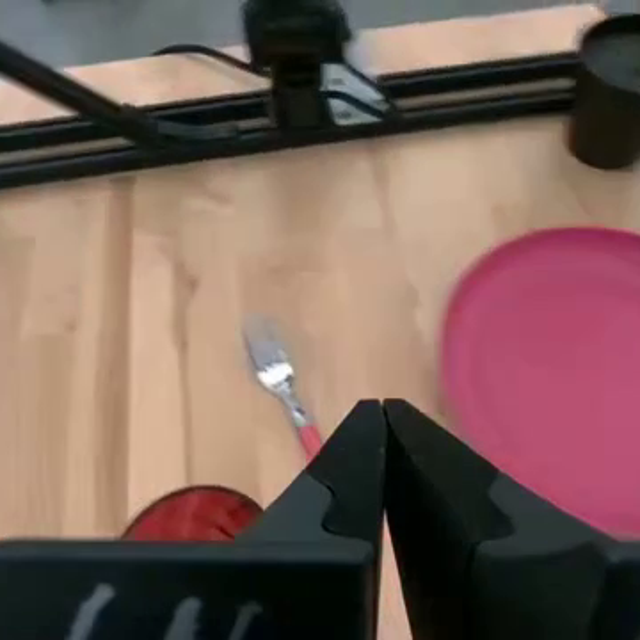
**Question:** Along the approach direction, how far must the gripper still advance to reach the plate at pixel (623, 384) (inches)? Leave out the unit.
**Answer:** 11.4

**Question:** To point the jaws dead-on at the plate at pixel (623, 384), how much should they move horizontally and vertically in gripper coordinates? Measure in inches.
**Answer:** right: 8.4, then down: 5.4

